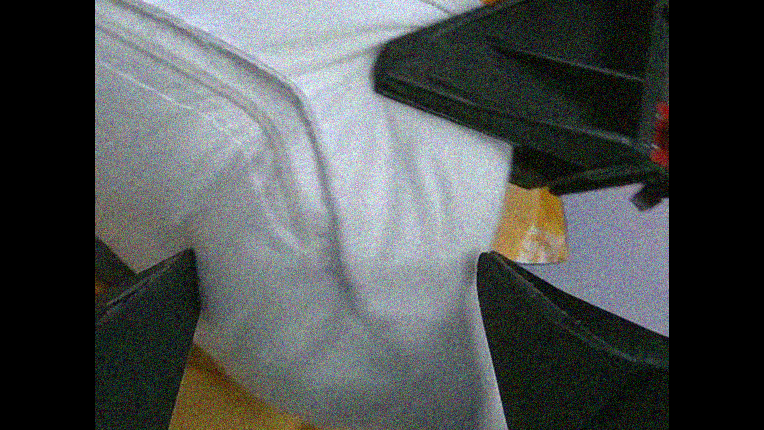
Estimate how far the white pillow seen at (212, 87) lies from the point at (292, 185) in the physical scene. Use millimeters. 31 millimeters
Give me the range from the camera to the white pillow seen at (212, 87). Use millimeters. 118 millimeters
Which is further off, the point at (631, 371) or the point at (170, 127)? The point at (170, 127)
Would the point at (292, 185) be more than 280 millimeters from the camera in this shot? No
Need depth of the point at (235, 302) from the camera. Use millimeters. 135 millimeters
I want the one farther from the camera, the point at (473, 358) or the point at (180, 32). The point at (473, 358)
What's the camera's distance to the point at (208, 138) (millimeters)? 119 millimeters
